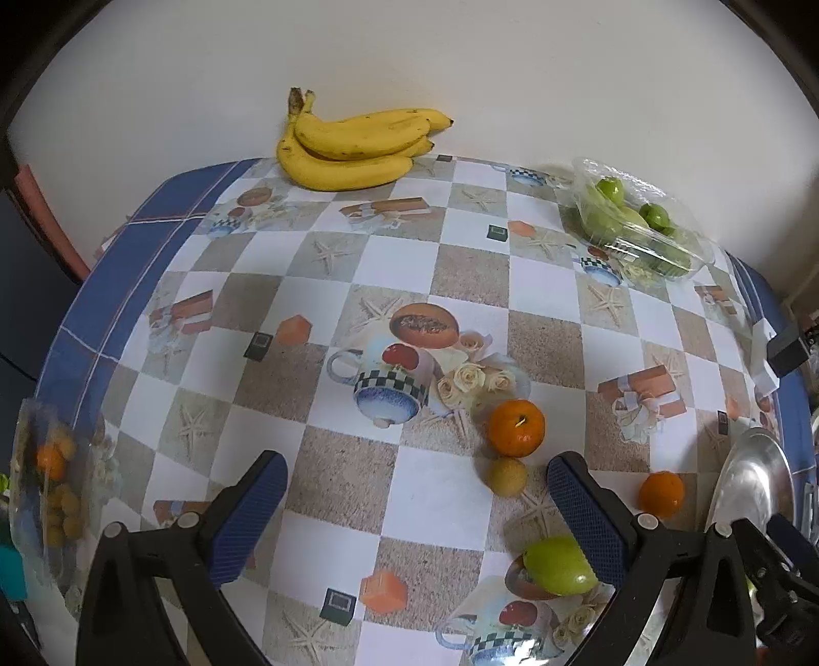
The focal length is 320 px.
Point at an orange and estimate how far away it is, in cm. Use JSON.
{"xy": [516, 431], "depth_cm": 17.8}
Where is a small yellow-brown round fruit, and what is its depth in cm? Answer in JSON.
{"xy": [507, 473], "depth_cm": 17.3}
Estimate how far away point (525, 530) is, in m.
0.176
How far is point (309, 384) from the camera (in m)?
0.220
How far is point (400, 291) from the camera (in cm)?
25.5
